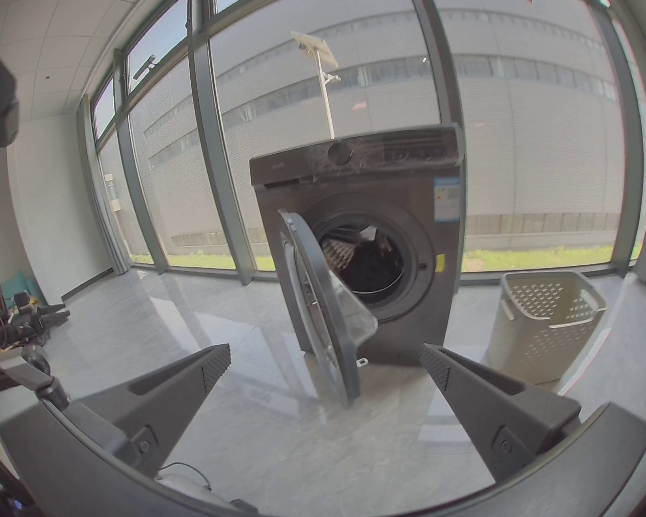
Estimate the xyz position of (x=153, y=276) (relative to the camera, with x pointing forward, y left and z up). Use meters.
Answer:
(2.067, 2.064, -0.255)

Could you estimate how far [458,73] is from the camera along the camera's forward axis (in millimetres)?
620

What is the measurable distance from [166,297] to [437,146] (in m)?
2.117

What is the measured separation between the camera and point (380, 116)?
35.71 inches

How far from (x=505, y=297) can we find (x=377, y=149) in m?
0.610

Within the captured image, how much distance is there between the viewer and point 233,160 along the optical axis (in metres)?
1.289

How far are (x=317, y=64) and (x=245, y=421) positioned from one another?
66.95 inches

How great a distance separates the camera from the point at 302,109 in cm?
100.4

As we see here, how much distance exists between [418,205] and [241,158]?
125.7 cm

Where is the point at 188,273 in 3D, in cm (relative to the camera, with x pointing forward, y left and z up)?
(198.3, 144.6, -18.0)

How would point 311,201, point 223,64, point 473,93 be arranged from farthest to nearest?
1. point 223,64
2. point 473,93
3. point 311,201

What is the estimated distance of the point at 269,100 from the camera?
3.373 feet

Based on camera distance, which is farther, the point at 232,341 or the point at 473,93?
the point at 232,341

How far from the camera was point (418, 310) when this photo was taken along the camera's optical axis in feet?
1.971

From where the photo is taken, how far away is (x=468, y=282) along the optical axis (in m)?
1.072

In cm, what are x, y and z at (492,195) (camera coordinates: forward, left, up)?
(84.9, -88.2, 31.2)

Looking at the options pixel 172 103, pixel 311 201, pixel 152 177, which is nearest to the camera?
pixel 311 201

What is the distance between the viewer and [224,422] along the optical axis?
2.008 ft

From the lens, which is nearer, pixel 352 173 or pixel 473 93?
pixel 352 173

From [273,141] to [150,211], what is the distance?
1812mm

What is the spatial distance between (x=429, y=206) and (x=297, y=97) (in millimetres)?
1038

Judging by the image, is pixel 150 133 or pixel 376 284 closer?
pixel 376 284

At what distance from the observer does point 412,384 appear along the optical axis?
0.662 metres
